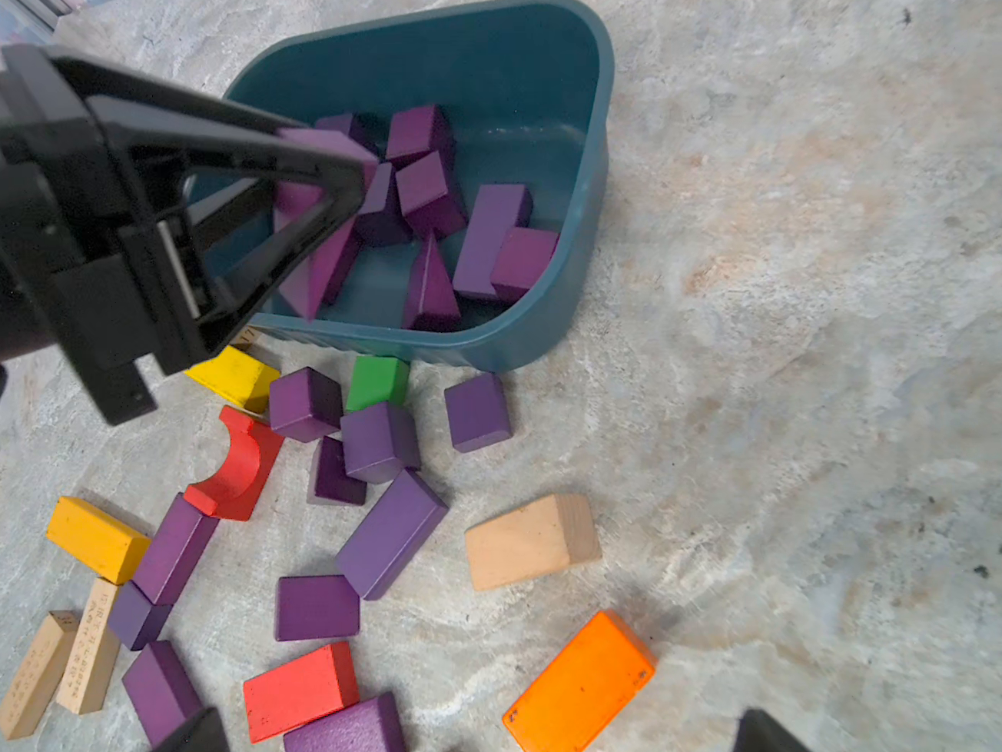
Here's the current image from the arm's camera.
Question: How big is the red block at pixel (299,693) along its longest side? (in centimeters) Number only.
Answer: 6.4

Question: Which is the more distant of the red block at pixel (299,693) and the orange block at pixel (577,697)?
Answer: red block

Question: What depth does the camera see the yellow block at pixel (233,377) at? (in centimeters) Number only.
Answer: 33.7

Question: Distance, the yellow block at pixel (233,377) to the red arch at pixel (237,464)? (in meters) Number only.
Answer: 0.054

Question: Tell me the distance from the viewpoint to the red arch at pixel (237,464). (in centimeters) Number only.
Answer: 32.7

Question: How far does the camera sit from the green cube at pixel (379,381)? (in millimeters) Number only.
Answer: 296

